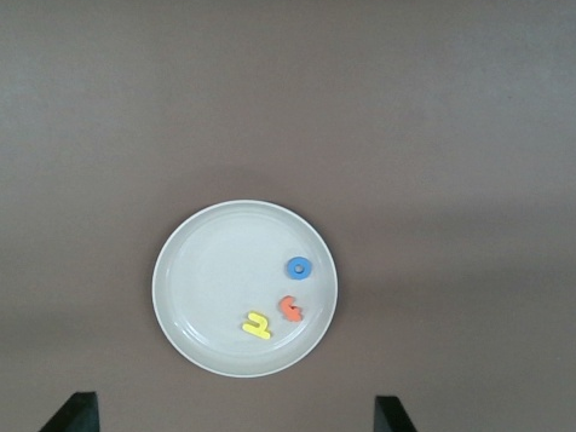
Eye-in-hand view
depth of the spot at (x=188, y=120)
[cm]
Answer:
roughly 49.1 cm
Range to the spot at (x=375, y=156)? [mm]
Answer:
roughly 511 mm
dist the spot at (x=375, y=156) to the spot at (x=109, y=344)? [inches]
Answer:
roughly 14.3 in
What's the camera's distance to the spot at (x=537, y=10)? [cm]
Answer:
roughly 50.3 cm
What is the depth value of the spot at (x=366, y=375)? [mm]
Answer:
roughly 548 mm
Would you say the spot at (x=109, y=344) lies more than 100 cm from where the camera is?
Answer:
no
